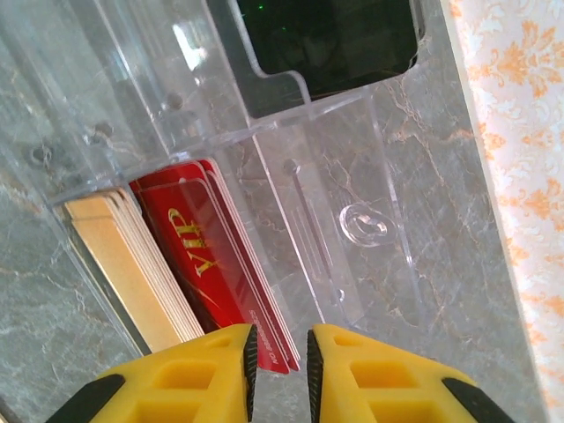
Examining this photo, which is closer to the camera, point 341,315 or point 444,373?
point 444,373

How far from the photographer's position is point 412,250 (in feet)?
0.922

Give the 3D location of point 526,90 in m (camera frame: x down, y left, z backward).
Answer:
(-0.102, -0.208, -0.287)

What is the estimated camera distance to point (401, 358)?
7.1cm

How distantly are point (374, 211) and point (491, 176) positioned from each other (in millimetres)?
181

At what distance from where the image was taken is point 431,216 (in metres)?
0.288

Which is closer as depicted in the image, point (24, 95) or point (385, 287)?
point (24, 95)

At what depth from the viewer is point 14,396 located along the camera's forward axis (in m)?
0.152

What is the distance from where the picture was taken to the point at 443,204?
11.61 inches

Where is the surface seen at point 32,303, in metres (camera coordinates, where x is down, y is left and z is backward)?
(0.040, 0.108, -0.151)

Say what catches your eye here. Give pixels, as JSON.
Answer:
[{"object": "clear tray", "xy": [352, 176]}]

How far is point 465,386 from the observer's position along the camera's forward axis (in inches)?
2.40

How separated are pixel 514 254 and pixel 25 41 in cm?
46.6

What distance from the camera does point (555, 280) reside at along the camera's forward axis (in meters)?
0.375

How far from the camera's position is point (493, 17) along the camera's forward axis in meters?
0.276

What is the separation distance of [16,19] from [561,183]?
0.404 m

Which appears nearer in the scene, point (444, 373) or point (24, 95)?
point (444, 373)

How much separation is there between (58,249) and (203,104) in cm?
9.7
